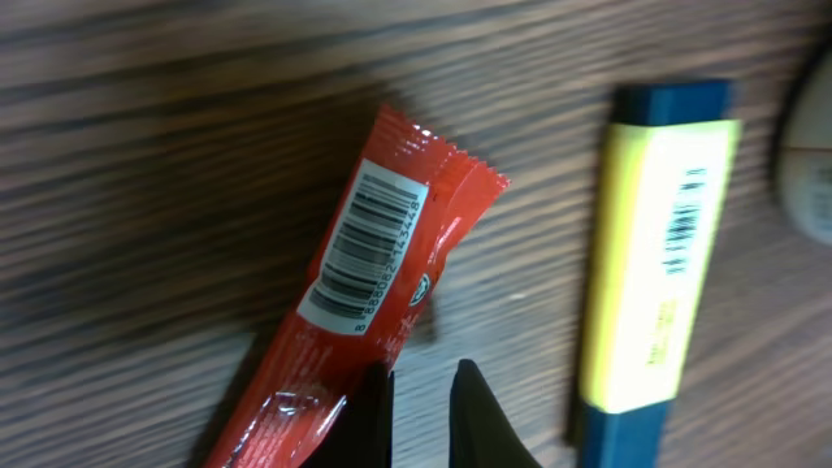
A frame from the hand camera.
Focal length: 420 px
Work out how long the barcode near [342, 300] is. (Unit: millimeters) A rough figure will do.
34 millimeters
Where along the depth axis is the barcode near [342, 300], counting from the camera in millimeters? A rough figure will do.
84 millimeters
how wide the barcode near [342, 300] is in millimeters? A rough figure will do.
14 millimeters
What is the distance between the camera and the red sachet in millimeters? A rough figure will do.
81 millimeters
